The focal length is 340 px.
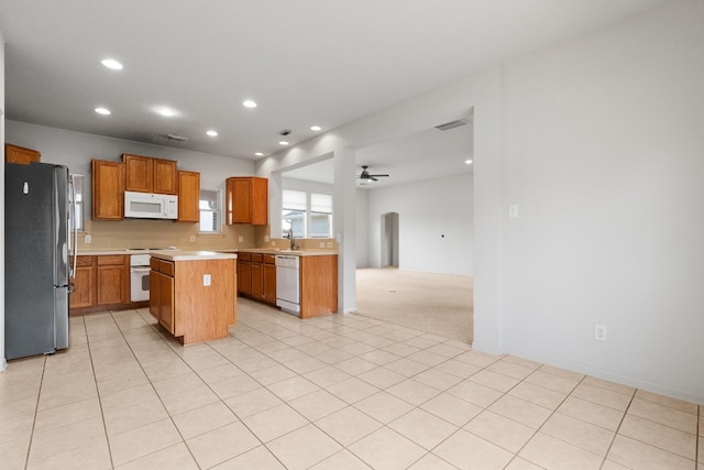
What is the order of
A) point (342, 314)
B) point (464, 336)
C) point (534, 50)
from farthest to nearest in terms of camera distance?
point (342, 314), point (464, 336), point (534, 50)

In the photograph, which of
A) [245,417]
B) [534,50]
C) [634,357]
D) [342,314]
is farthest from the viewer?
[342,314]

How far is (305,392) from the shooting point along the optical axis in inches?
96.6

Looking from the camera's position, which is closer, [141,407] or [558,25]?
[141,407]

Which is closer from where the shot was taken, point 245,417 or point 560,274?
point 245,417

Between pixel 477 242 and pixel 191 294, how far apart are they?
3.04 meters

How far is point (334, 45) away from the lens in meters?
2.96

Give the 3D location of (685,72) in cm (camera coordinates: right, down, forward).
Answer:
(235, -115, 237)

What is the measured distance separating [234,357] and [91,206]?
4070mm

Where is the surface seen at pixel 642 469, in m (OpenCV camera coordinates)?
(1.43, 1.15, 1.65)

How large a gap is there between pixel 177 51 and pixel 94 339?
3169mm

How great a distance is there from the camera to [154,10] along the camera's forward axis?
248 cm

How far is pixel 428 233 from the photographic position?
1072 centimetres

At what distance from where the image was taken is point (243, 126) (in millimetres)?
5023

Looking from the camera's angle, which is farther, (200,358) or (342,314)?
(342,314)

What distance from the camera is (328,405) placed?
2262 mm

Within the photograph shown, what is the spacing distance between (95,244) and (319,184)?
269 inches

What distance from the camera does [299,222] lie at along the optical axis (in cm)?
1091

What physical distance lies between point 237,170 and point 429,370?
18.9ft

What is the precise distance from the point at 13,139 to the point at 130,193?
159 centimetres

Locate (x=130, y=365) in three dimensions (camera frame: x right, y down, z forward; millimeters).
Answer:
(-1953, 1153, 2961)

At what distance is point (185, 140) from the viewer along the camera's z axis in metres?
5.71

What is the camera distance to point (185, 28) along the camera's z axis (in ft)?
8.83
